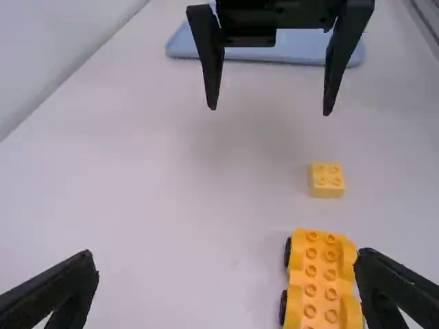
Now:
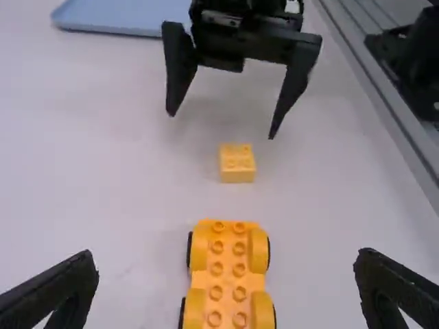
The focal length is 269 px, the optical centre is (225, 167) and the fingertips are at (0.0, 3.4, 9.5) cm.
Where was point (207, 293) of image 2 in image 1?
[303, 289]
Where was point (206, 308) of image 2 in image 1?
[303, 301]
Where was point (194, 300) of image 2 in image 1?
[293, 293]
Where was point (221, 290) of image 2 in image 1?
[315, 289]
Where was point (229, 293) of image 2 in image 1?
[322, 292]
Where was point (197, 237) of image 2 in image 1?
[295, 242]
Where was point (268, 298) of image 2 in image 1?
[356, 302]
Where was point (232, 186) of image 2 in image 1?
[323, 200]
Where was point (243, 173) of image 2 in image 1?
[333, 190]
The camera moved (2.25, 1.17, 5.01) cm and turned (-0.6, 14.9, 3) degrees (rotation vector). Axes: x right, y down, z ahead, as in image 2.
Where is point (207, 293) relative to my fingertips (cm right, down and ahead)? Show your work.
Match in image 1: (303, 289)
Lens distortion: small
Corrected for the turn = (303, 289) rotated by (0.6, -14.9, -3) degrees = (237, 278)
Disparity in x = 237 - 207 = 30 px
Pixels from centre = 237 - 225 = 12 px
Depth = (focal length * move right - pixels from centre * move ahead) / disparity = (269 * 2.25 - 12 * 5.01) / 30 = (605.25 - 60.12) / 30 = 545.13 / 30 = 18.2 cm
Right of the camera = (x - centre x) * depth / focal length = (207 - 225) * 18.2 / 269 = -1.2 cm
Down from the camera = (y - centre y) * depth / focal length = (293 - 167) * 18.2 / 269 = 8.5 cm
Offset = (right, down, depth) - fingertips = (-1.2, 8.5, 18.2) - (0.0, 3.4, 9.5) = (-1.2, 5.1, 8.7) cm
Between the fingers? no
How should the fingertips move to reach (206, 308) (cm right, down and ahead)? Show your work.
Match in image 1: (303, 301)
Lens distortion: small
Corrected for the turn = (303, 301) rotated by (0.6, -14.9, -3) degrees = (237, 290)
Disparity in x = 237 - 206 = 31 px
Pixels from centre = 237 - 225 = 12 px
Depth = (focal length * move right - pixels from centre * move ahead) / disparity = (269 * 2.25 - 12 * 5.01) / 31 = (605.25 - 60.12) / 31 = 545.13 / 31 = 17.6 cm
Right of the camera = (x - centre x) * depth / focal length = (206 - 225) * 17.6 / 269 = -1.2 cm
Down from the camera = (y - centre y) * depth / focal length = (308 - 167) * 17.6 / 269 = 9.2 cm
Offset = (right, down, depth) - fingertips = (-1.2, 9.2, 17.6) - (0.0, 3.4, 9.5) = (-1.2, 5.8, 8.1) cm
Between the fingers? no
